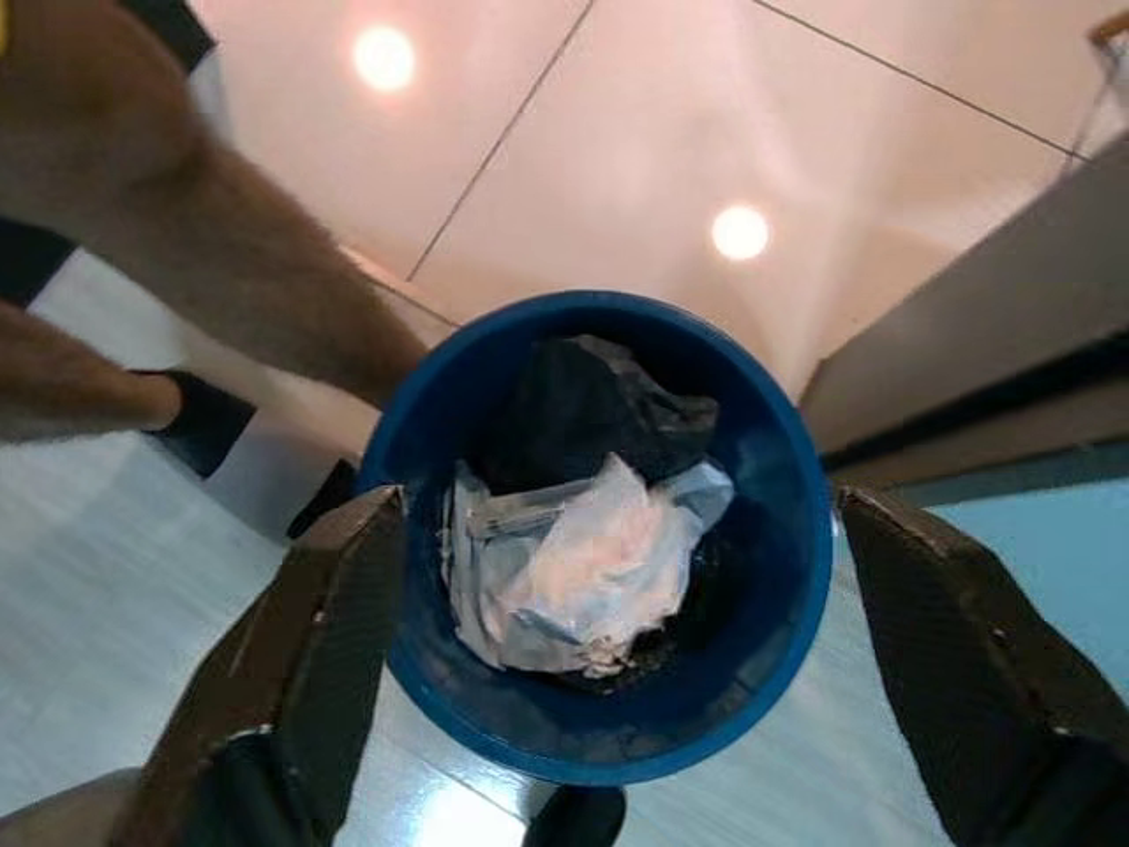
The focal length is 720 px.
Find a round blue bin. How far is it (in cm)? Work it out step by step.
Position in the image: (547, 731)
Endpoints: (561, 293), (641, 781)
Size in the image = sqrt((641 - 561)^2 + (781 - 293)^2) = 495 px
True size: about 30.2 cm
Depth = focal length * true size / size in the image = 720 * 30.2 / 495 = 43.9 cm
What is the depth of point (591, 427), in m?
0.516
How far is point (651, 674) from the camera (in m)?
0.524
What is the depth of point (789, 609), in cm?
46.0
